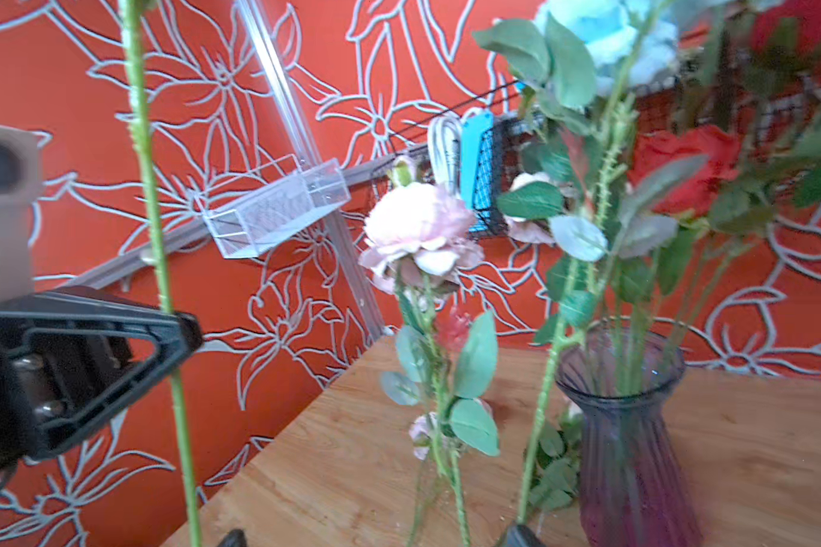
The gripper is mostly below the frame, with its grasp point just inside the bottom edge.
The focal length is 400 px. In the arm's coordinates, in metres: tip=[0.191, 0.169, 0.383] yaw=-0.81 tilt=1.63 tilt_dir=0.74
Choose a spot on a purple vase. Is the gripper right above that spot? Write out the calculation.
Purple vase: pixel (627, 455)
Going straight down, the gripper lands: below the picture
Offset right in the picture ≈ 0.148 m
Offset up in the picture ≈ 0.210 m
Picture right, in the arm's axes = (cos(yaw), sin(yaw)) = (cos(-0.81), sin(-0.81)) = (0.689, -0.724)
Picture up, in the arm's axes = (-sin(yaw), cos(yaw)) = (0.724, 0.689)
Move = offset right · picture right + offset up · picture up = 0.148 · (0.689, -0.724) + 0.210 · (0.724, 0.689) = (0.254, 0.038) m
Target = tip + move = (0.191, 0.169) + (0.254, 0.038) = (0.445, 0.207) m
Length of the move = √(0.254² + 0.038²) = 0.257 m
Lined up (within 0.02 m)? 0.257 ≥ 0.02, so no
